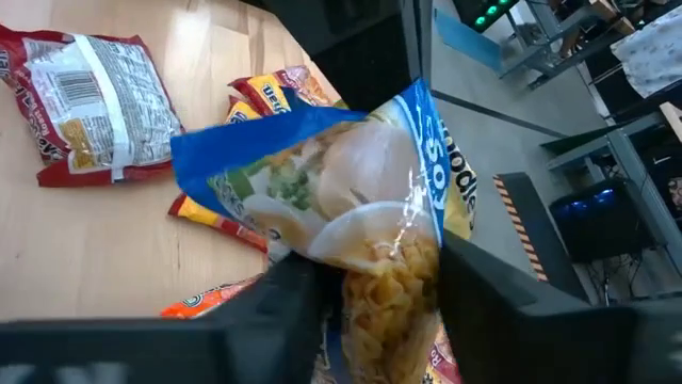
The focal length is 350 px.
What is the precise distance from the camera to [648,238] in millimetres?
2121

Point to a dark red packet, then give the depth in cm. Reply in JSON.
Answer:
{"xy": [92, 101], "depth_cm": 26.3}

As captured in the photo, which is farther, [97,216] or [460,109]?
[460,109]

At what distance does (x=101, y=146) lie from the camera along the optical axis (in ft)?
0.861

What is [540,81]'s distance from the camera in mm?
3144

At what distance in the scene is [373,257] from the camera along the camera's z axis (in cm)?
7.8

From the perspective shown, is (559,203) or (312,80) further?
(559,203)

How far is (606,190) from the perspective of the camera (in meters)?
2.255

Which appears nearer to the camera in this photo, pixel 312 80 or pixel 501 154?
pixel 312 80

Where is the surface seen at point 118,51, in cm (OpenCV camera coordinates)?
(-19.1, -12.3, 30.0)

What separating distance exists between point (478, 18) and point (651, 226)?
1.964 meters

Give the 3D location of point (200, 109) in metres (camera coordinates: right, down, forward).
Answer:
(-0.144, -0.088, 0.363)

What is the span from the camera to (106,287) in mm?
259

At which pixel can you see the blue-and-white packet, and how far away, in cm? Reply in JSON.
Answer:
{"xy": [352, 203], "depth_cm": 7.9}

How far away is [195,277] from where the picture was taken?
0.967ft

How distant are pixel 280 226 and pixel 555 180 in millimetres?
3169

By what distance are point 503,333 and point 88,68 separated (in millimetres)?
332

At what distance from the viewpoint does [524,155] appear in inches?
102.49

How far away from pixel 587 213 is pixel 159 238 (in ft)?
9.061
